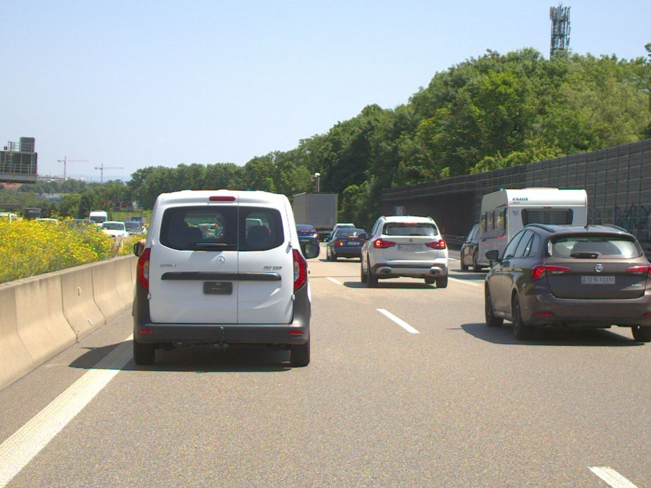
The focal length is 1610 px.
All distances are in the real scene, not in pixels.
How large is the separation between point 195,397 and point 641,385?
14.1 ft

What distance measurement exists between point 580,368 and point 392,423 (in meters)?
5.19

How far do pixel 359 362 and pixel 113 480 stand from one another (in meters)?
8.11

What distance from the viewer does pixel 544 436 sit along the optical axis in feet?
37.7

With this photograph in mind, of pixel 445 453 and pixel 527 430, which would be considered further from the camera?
pixel 527 430

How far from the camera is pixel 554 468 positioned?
10042 mm

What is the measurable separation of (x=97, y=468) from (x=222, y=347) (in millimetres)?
5181

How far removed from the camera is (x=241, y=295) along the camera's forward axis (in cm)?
1491

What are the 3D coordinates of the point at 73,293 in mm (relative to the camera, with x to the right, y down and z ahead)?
(-2981, 588, 19028)

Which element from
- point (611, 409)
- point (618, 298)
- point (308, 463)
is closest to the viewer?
point (308, 463)

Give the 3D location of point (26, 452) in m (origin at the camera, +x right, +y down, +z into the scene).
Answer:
(-1.94, 1.35, 10.43)

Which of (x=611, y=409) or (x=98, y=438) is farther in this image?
(x=611, y=409)

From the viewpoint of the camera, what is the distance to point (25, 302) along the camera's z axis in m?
15.3

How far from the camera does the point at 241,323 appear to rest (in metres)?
15.1

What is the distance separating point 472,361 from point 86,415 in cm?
619

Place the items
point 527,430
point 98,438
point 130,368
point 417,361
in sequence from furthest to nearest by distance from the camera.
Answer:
point 417,361
point 130,368
point 527,430
point 98,438

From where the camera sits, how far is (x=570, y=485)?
9.35 m

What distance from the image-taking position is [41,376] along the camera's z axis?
15103 mm

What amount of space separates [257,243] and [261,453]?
4826 millimetres

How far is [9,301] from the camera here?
14.5m

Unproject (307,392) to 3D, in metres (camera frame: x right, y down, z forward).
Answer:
(-0.16, 1.31, 14.28)

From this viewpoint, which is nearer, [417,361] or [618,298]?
[417,361]

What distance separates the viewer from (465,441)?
36.7 ft
